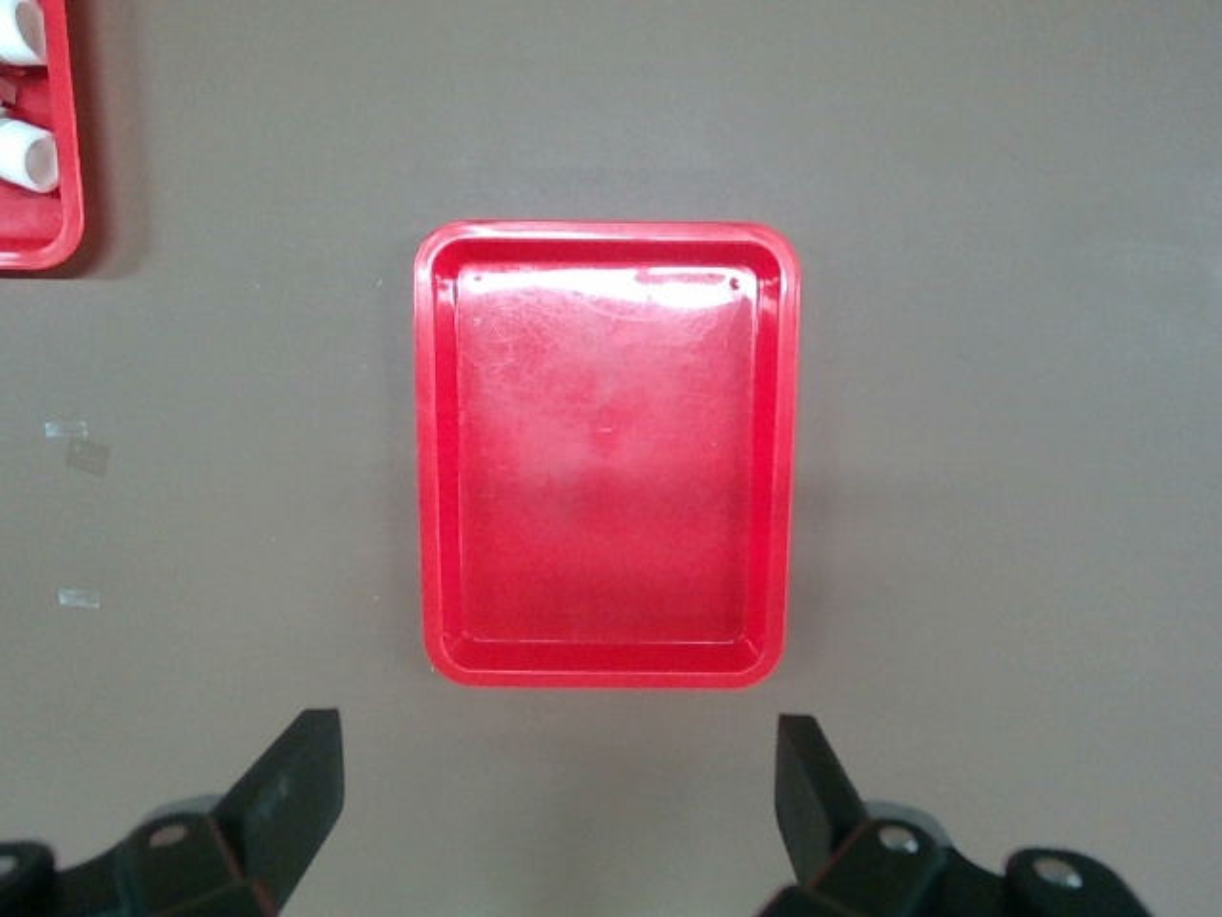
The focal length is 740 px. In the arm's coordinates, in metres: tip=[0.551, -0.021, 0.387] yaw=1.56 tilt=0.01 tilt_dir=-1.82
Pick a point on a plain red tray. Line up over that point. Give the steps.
Plain red tray: at (606, 459)
Spot straight below the gripper: (601, 482)
Offset right in the image: about 0.004 m
Offset up in the image: about 0.017 m
Image right, in the arm's axes = (cos(yaw), sin(yaw)) = (cos(1.56), sin(1.56)) = (0.011, 1.000)
Image up, in the arm's axes = (-sin(yaw), cos(yaw)) = (-1.000, 0.011)
Move = offset right * image right + offset up * image up = 0.004 * (0.011, 1.000) + 0.017 * (-1.000, 0.011) = (-0.017, 0.004) m
Target = tip + move = (0.551, -0.021) + (-0.017, 0.004) = (0.534, -0.017) m
Distance to move = sqrt((-0.017)^2 + 0.004^2) = 0.017 m
Lined up before the move (within 0.02 m)? 0.017 < 0.02, so yes
